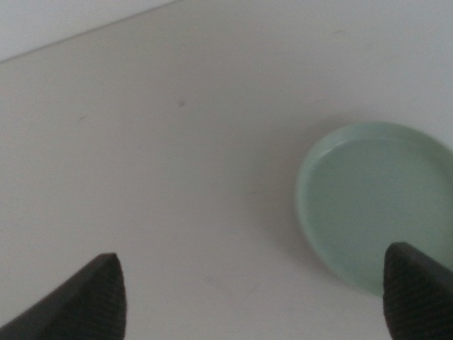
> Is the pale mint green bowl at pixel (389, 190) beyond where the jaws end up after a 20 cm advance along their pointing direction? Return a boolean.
true
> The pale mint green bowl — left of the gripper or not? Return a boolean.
false
